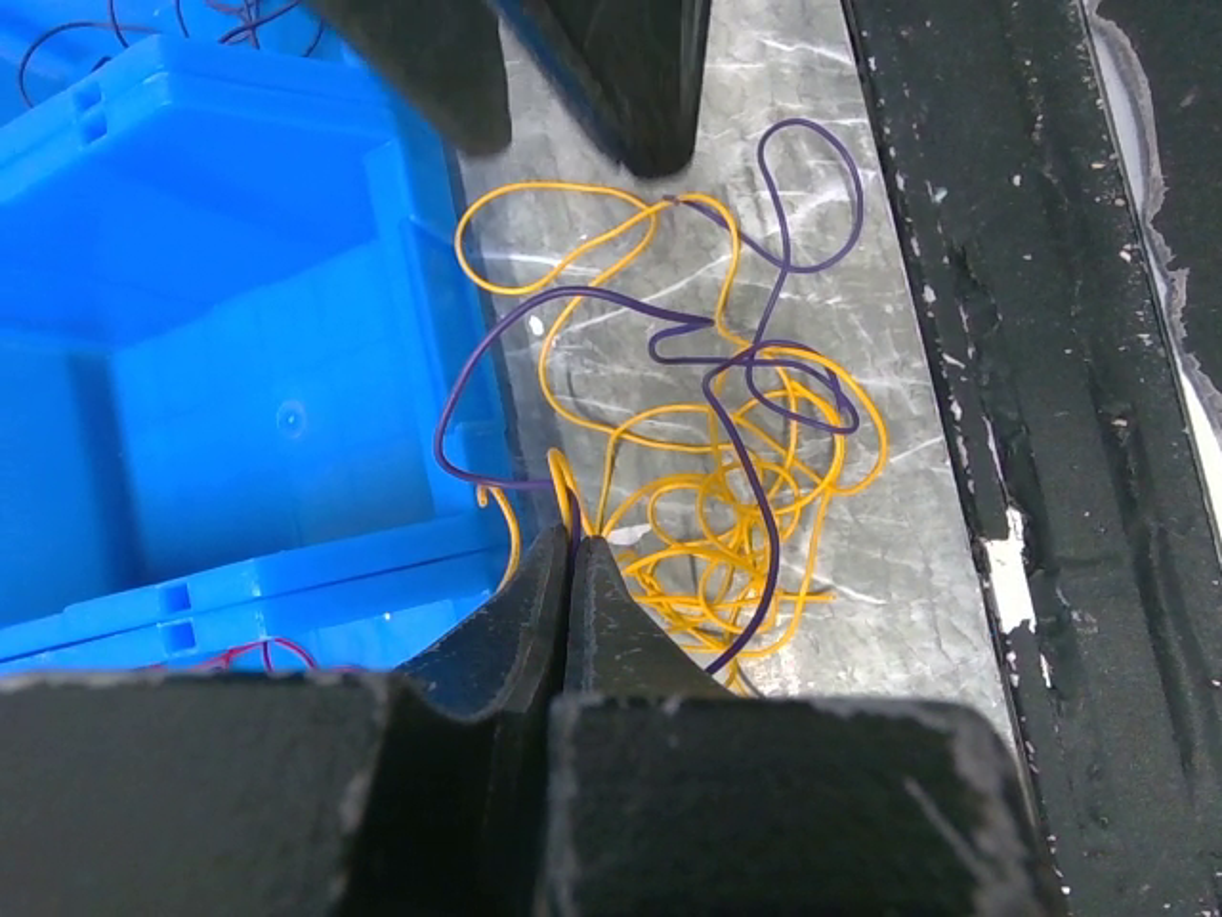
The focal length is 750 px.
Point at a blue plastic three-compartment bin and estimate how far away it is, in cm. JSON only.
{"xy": [239, 310], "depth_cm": 34.2}
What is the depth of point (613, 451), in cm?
28.1
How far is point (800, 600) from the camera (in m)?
0.255
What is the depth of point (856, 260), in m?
0.250
